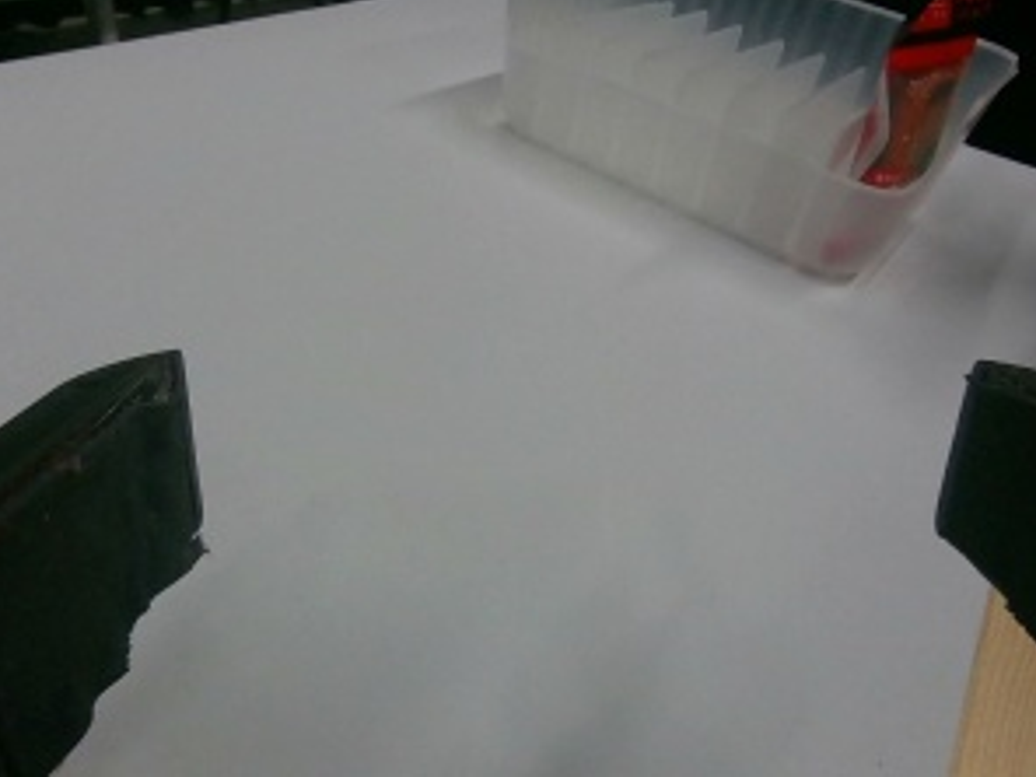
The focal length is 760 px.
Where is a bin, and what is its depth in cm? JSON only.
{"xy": [701, 96], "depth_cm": 35.3}
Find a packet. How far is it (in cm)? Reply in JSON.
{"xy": [932, 78], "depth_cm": 32.2}
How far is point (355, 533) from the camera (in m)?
0.208
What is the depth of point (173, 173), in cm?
34.1
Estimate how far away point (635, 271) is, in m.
0.337
